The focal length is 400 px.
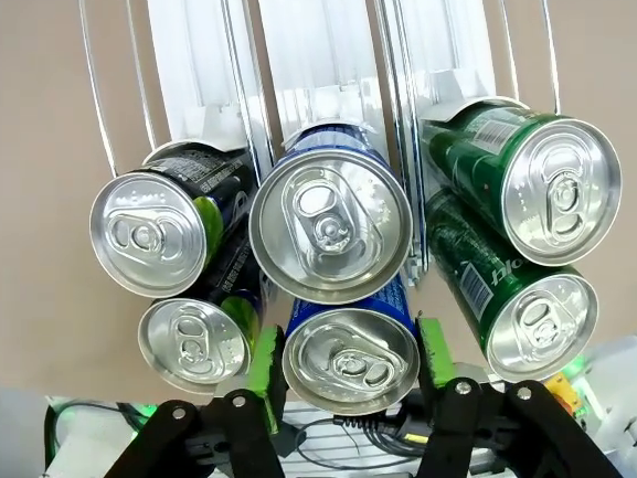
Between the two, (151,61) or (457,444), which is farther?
(151,61)

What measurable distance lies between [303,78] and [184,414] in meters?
0.20

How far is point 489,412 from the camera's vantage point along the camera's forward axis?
0.336 ft

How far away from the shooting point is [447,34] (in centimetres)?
22.0

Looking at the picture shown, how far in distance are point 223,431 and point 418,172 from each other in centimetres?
19.8

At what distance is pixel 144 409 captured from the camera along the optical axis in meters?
0.53

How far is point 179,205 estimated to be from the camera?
0.14 m

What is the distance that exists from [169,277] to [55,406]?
637mm

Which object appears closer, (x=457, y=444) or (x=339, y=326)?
(x=457, y=444)

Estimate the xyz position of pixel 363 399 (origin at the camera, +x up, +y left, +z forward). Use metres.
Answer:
(-0.062, -0.017, 0.146)

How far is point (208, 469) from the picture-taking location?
0.11 metres

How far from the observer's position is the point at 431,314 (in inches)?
11.68

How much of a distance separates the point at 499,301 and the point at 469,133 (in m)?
0.07

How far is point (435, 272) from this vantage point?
0.28 metres

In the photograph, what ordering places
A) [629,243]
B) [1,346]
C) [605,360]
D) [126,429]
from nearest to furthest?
[629,243], [1,346], [605,360], [126,429]

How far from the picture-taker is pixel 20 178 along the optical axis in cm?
26.8

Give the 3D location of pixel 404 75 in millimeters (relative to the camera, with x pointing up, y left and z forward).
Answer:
(101, -53, 230)

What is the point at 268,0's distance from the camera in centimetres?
21.5

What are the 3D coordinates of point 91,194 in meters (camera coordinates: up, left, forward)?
(0.033, 0.174, 0.271)

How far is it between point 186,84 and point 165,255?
139 millimetres

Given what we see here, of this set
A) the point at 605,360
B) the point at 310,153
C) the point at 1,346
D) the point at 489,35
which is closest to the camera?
the point at 310,153

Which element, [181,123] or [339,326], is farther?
[181,123]

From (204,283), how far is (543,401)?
0.452 feet
